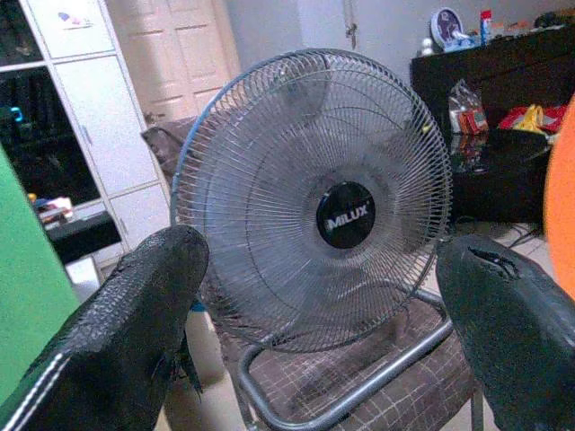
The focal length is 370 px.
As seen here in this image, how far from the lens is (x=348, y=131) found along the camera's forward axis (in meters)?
0.501

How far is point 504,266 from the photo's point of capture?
0.254 feet

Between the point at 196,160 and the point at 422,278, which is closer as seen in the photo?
the point at 196,160

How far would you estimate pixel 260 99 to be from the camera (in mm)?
468

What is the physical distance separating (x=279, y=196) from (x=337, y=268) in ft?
0.464

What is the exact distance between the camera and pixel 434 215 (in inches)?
22.37

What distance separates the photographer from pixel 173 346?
0.078 m

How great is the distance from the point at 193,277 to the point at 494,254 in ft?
0.232

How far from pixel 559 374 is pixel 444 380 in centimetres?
63.2

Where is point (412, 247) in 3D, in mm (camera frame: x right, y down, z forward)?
(190, 49, 578)

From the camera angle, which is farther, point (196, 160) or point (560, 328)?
point (196, 160)

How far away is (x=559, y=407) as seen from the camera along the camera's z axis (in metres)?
0.061

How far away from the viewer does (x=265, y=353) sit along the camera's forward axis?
726 millimetres

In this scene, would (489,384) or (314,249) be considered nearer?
(489,384)

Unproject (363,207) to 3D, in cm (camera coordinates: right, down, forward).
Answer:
(9.9, -1.2, 51.0)

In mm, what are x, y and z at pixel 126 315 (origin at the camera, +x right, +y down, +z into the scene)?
(-29, 17, 63)

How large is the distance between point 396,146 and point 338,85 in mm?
121

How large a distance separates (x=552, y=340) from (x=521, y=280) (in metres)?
0.013

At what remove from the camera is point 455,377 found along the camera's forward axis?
2.012ft

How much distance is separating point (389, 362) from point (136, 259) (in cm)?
63.2

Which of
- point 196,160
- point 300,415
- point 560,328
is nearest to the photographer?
point 560,328

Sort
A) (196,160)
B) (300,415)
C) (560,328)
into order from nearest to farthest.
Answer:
1. (560,328)
2. (196,160)
3. (300,415)

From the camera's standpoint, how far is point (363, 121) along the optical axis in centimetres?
50.7
